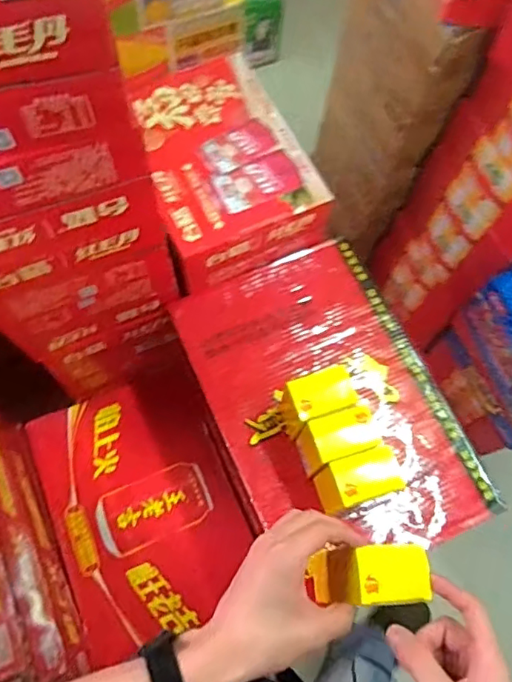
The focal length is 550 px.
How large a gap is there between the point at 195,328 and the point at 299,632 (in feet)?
1.295

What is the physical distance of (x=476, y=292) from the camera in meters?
1.031

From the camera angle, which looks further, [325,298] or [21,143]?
[325,298]

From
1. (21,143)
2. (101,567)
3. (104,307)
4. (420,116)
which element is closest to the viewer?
(21,143)

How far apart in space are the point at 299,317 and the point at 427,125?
19.70 inches

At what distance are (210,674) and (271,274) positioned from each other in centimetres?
48.9

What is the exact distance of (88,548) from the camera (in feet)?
2.765

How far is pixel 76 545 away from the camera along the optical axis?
33.25 inches

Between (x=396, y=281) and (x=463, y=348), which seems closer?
(x=463, y=348)

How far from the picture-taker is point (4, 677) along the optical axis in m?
0.526

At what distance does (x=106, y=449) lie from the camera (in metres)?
0.892

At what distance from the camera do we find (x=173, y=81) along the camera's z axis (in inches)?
29.39

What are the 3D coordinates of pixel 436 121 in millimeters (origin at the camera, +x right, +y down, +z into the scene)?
(322, -394, 985)

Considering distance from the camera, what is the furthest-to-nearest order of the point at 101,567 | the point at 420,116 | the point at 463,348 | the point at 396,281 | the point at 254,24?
the point at 254,24 > the point at 396,281 > the point at 463,348 > the point at 420,116 > the point at 101,567

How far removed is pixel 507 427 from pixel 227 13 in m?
0.941

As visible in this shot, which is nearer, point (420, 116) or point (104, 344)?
point (104, 344)

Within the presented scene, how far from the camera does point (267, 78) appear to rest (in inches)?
75.32

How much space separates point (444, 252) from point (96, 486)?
0.802 m

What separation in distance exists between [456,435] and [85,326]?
478 mm

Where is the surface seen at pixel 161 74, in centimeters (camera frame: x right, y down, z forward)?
(-12.6, -35.8, 73.6)

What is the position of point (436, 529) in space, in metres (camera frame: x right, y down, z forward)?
(0.210, 0.220, 0.648)

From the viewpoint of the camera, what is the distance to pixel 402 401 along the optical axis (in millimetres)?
699

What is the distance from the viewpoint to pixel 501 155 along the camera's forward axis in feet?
2.941
